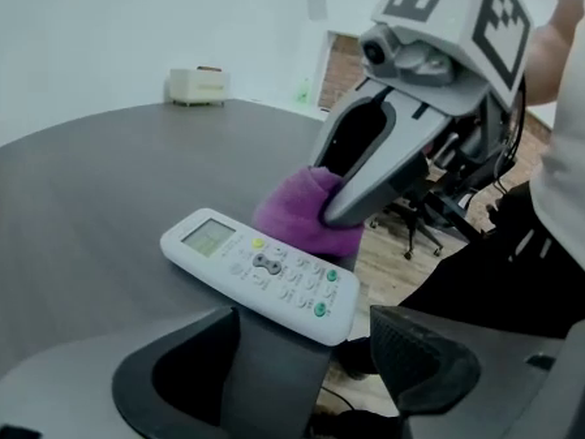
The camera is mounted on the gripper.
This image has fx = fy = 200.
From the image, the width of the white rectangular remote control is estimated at 4.4 cm.
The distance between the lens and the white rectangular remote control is 11.6 cm.
